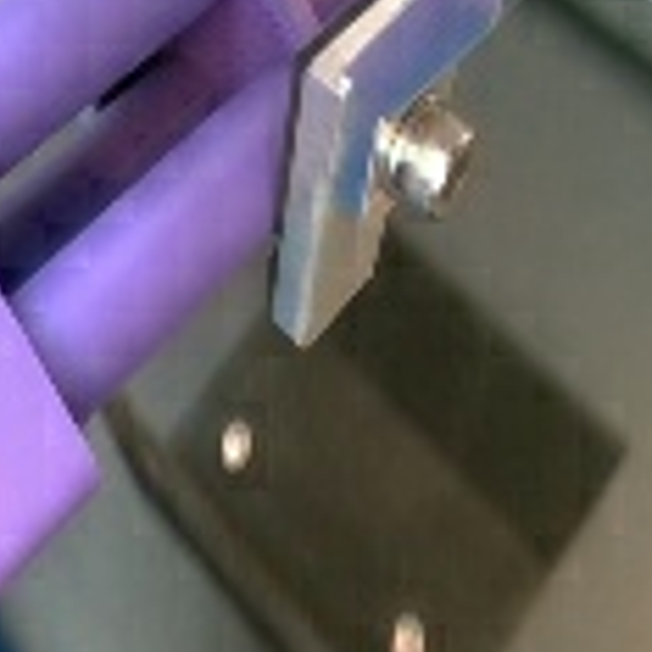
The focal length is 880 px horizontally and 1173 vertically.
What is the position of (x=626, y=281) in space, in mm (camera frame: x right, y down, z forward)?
(107, -12, 340)

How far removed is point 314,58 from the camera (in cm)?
11.9

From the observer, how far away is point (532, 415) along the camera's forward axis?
291mm

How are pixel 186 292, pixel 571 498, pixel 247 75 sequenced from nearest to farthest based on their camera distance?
pixel 186 292, pixel 247 75, pixel 571 498

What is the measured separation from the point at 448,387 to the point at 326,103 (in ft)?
0.636

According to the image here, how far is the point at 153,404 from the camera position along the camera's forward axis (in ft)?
1.062

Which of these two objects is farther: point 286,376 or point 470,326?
point 286,376

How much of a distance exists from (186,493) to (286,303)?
0.121m

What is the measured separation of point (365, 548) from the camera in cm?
29.9

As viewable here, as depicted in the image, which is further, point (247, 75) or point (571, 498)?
point (571, 498)

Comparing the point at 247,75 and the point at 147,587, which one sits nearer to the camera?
the point at 247,75

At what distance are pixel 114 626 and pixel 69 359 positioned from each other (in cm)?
20.4

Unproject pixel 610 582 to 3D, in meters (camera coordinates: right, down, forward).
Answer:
(0.091, 0.063, 0.303)

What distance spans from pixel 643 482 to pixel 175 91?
0.733 ft

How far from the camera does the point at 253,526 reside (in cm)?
30.0

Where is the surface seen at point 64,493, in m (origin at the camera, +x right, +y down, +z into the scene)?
(-0.031, 0.015, 0.101)

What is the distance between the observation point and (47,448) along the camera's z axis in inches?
3.95

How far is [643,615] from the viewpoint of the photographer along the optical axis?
0.300m

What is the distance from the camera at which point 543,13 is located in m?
0.382

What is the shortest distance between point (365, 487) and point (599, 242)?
115 mm

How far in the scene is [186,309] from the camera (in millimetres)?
125

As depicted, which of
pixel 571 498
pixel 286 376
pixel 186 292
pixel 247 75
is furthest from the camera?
pixel 286 376

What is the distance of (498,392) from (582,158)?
9.9cm
